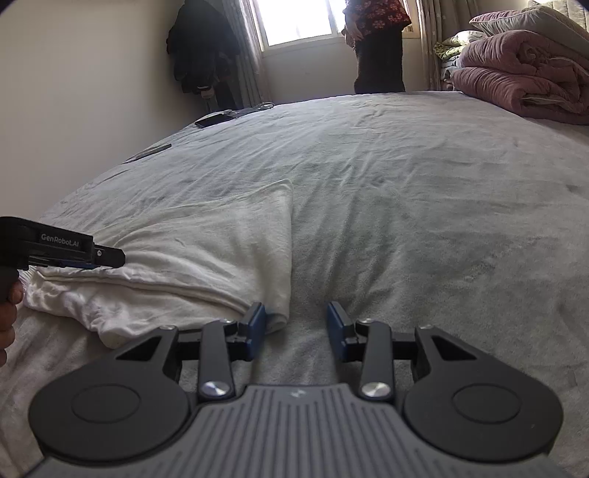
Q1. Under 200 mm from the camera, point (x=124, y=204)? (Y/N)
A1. N.

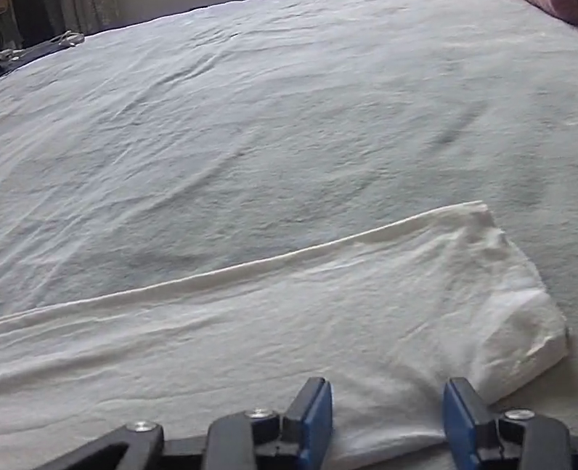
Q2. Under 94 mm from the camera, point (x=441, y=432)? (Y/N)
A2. N.

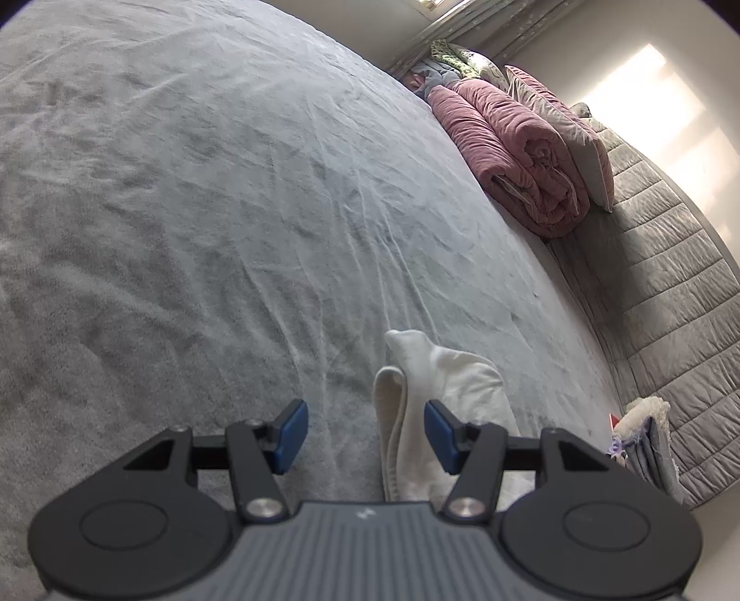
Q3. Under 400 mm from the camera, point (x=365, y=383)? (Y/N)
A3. Y.

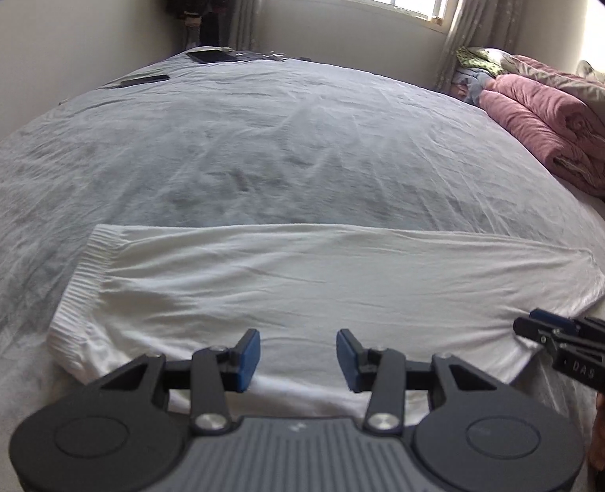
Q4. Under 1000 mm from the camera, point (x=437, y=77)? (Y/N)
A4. N.

